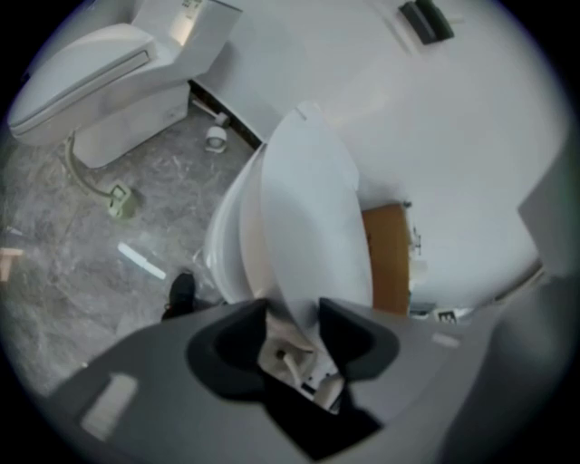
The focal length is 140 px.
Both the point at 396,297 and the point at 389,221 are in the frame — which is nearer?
the point at 396,297

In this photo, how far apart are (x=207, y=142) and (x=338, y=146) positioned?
0.639 metres

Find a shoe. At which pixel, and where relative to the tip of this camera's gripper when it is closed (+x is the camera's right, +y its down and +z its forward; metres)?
[182,295], offset (-0.412, 0.184, 0.292)

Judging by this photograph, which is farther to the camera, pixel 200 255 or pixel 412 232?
pixel 412 232

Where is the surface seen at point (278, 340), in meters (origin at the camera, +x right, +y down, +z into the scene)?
(-0.078, 0.672, 0.715)

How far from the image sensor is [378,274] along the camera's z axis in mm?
578

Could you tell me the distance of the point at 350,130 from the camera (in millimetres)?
525

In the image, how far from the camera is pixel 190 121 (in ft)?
1.744

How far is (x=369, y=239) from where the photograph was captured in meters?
0.727

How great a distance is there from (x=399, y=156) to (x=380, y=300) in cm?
69.5

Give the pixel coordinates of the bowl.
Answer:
[226,249]

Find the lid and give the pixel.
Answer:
(314, 217)

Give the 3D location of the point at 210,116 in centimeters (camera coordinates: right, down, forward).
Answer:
(-49.2, -71.1, 61.1)

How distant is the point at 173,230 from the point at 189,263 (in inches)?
6.17

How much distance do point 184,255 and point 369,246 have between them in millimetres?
919

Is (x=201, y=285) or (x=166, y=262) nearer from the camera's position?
(x=166, y=262)

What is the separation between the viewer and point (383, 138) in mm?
489

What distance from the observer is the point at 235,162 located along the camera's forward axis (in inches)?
27.78

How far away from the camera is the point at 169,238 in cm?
46.0

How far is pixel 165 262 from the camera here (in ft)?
1.425
